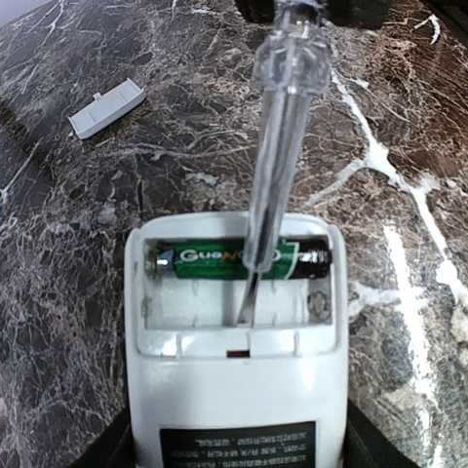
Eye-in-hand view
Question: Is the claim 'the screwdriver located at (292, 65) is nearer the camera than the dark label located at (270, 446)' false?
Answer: no

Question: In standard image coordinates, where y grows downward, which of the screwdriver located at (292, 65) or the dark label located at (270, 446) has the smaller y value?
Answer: the screwdriver

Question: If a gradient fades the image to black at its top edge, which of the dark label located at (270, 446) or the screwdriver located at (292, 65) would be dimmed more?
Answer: the screwdriver

